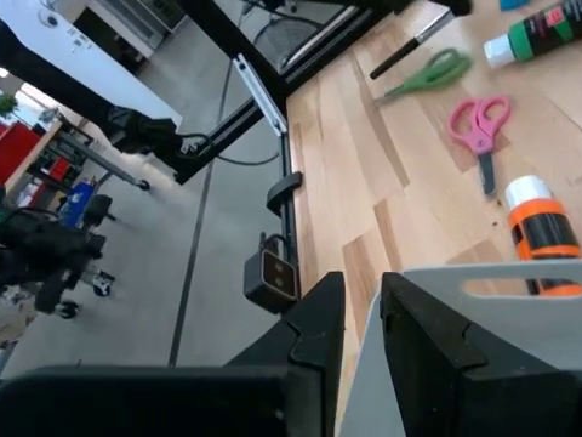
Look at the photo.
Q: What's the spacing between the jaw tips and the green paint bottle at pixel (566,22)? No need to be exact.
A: 34 cm
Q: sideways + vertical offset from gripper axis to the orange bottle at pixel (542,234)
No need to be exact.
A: 12 cm to the right and 3 cm down
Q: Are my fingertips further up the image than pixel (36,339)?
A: yes
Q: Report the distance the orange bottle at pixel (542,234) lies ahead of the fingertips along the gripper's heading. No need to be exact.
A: 12 cm
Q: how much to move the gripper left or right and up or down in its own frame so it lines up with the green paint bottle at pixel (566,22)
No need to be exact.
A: 19 cm to the right and 10 cm up
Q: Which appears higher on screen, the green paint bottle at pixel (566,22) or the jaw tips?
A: the green paint bottle at pixel (566,22)
